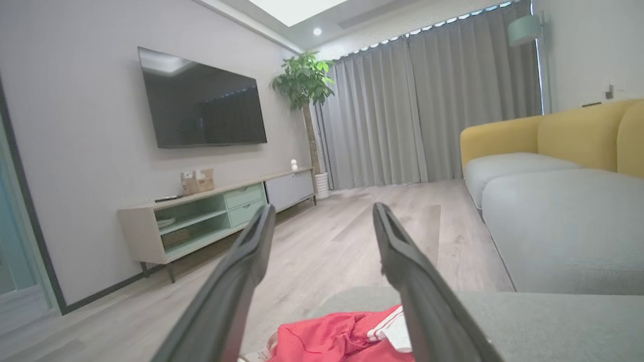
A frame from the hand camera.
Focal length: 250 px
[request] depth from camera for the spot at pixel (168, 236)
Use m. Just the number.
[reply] 1.74
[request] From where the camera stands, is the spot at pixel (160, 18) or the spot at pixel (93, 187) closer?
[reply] spot at pixel (93, 187)
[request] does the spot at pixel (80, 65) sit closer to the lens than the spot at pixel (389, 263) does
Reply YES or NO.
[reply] NO
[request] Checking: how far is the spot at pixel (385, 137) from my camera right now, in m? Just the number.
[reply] 3.63
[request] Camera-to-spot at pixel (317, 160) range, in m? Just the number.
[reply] 3.48
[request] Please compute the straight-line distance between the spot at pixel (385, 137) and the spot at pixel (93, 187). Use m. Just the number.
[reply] 3.28
